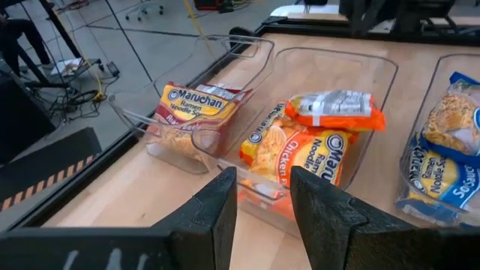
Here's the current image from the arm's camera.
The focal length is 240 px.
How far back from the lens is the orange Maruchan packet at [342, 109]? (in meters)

0.275 m.

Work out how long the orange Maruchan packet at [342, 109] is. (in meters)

0.107 m.

